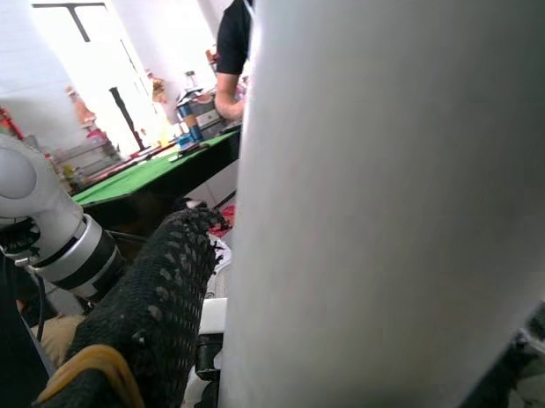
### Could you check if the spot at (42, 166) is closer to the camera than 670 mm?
Yes

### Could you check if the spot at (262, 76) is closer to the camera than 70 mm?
Yes

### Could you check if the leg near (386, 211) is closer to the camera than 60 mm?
Yes

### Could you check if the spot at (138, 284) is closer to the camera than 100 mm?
Yes

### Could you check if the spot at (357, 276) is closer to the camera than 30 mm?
No

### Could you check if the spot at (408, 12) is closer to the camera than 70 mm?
Yes

